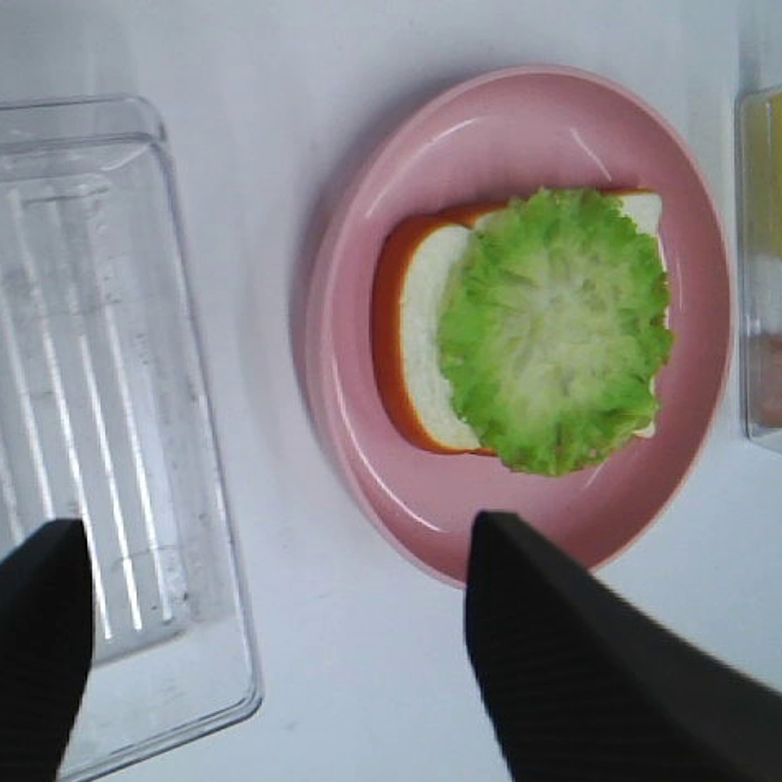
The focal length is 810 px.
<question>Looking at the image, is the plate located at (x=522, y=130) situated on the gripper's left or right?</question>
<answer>right</answer>
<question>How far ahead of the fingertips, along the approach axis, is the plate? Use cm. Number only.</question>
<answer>24.1</answer>
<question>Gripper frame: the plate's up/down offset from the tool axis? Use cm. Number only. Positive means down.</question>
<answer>-4.1</answer>
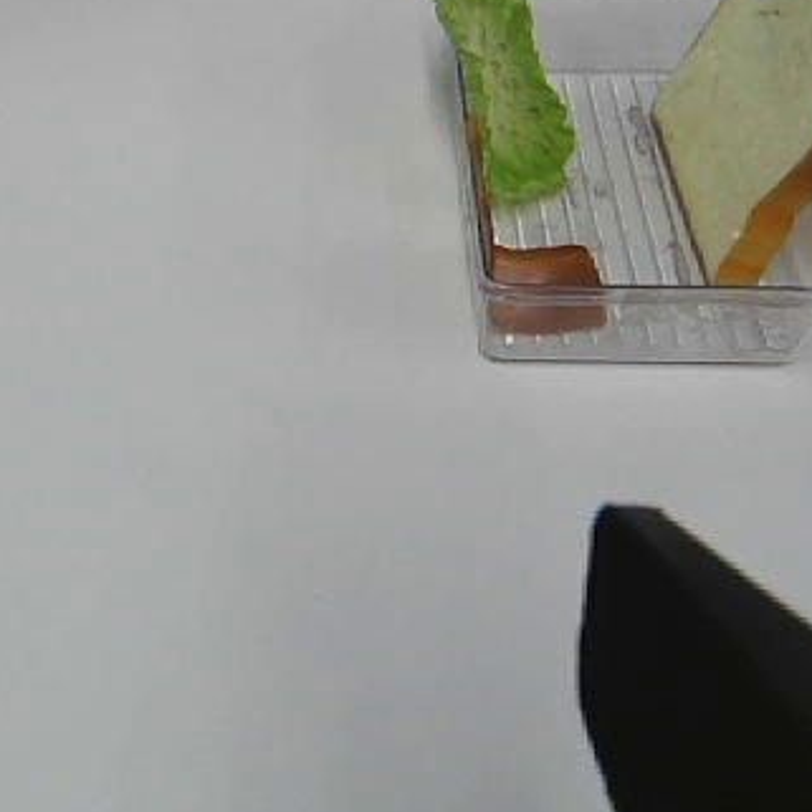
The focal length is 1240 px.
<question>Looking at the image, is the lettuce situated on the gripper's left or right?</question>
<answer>right</answer>
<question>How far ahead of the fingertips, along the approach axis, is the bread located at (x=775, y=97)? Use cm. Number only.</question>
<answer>36.4</answer>
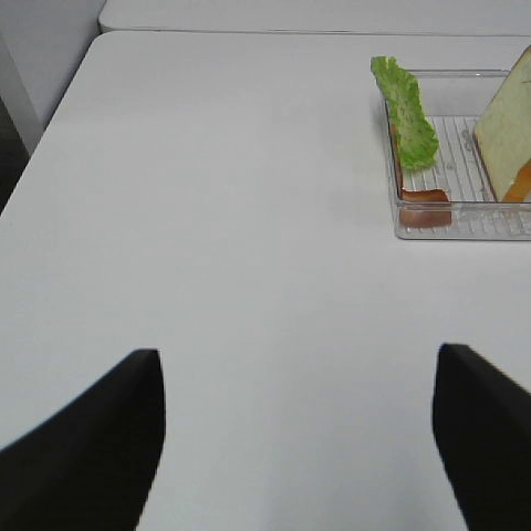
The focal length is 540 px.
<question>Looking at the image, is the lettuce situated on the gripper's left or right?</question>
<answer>right</answer>
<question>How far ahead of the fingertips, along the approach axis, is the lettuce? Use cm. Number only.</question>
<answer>41.5</answer>
